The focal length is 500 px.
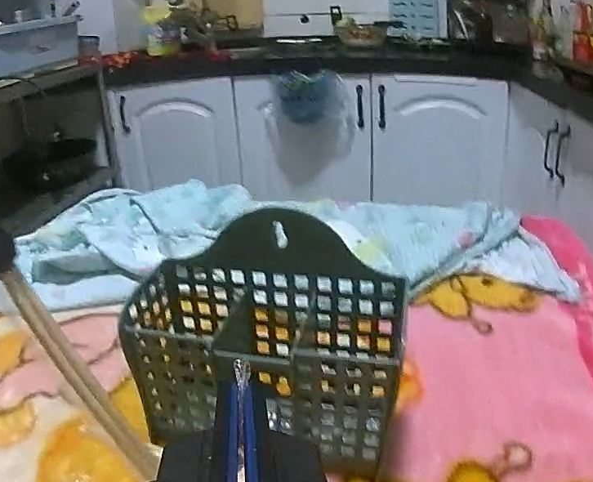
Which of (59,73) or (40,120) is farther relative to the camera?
(40,120)

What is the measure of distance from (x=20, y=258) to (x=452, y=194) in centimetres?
123.2

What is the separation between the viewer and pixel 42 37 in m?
1.236

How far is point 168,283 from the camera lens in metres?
0.355

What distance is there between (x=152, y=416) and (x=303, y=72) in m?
1.245

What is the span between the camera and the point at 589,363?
1.305 ft

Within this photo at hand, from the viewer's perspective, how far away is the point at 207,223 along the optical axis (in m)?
0.583

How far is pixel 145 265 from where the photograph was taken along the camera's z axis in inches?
21.95

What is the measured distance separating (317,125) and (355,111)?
12.2cm

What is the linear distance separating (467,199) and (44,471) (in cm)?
139.8

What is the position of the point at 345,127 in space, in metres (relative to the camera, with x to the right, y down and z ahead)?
(0.147, -0.333, 1.454)

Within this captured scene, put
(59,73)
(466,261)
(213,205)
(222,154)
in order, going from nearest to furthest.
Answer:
(466,261) < (213,205) < (59,73) < (222,154)

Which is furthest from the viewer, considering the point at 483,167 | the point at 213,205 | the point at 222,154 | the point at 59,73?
the point at 222,154

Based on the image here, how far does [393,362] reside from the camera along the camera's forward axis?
265mm

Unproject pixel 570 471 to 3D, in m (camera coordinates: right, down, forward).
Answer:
(0.204, 0.160, 0.296)

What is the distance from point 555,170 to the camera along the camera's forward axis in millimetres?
990

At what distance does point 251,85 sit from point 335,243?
4.002 ft

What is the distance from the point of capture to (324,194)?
1.560 meters

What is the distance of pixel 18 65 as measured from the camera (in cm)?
116.1

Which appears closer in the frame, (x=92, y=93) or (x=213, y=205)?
(x=213, y=205)

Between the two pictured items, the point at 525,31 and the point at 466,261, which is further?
the point at 525,31

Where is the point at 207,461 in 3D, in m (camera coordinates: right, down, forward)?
(-0.016, 0.042, 0.089)

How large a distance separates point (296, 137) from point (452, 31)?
0.794 metres
